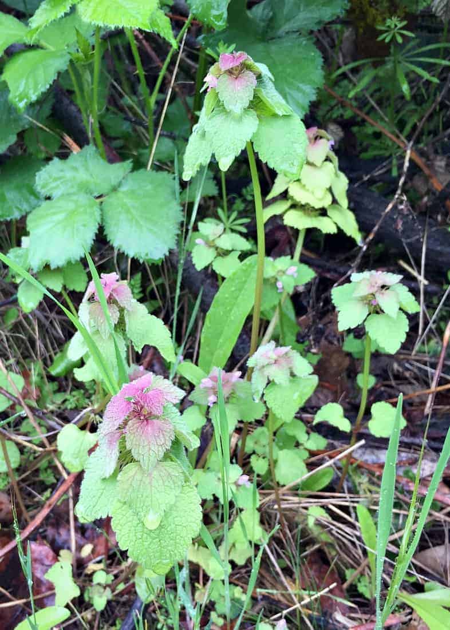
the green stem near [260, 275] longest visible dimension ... 13 cm.
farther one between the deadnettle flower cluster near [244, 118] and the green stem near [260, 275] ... The green stem.
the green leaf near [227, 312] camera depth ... 35 cm.
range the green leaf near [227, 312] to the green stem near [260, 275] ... 4 cm.
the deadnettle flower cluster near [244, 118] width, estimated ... 5 cm.
